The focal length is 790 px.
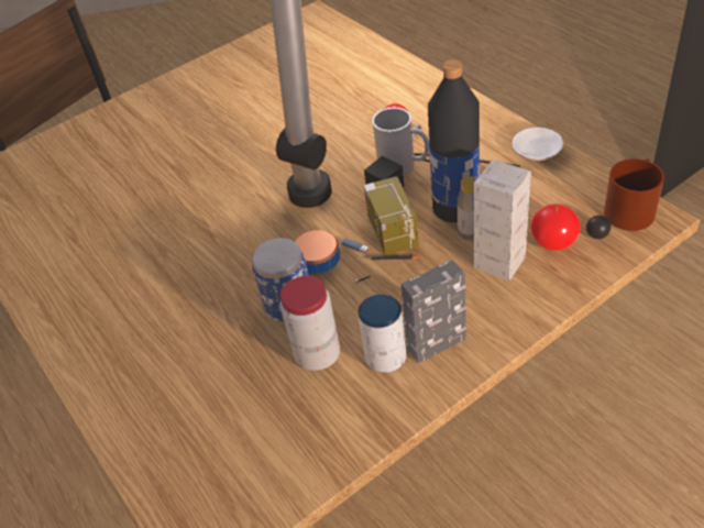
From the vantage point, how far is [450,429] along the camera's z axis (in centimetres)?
215.4

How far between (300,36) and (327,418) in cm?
63.0

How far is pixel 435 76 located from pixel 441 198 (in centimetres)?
47.7

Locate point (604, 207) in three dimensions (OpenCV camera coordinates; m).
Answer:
(0.458, -0.103, 1.438)

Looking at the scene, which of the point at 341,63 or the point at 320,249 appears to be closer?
the point at 320,249

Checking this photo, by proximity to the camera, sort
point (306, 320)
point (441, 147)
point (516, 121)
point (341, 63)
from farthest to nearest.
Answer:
point (341, 63) > point (516, 121) > point (441, 147) > point (306, 320)

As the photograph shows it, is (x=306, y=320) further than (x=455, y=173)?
No

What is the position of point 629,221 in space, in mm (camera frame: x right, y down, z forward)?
(488, -74, 1394)

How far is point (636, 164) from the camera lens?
1.41 m

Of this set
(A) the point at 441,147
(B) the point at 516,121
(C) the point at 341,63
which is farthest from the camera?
(C) the point at 341,63

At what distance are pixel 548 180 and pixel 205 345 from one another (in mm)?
716

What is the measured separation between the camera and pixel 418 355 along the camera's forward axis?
124.9 centimetres

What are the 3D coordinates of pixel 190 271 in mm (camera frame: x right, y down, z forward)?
(-297, 13, 1464)

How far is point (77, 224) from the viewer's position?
1589mm

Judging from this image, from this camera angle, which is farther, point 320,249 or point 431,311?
point 320,249

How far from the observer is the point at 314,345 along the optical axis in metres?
1.22

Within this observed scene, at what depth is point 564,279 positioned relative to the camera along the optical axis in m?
1.35

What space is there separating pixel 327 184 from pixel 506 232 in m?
0.41

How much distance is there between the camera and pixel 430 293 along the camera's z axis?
1.16 m

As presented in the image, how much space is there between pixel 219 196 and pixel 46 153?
0.46 meters

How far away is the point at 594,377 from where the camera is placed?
2.21 meters

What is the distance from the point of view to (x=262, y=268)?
4.175ft

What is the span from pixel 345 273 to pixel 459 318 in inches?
10.28
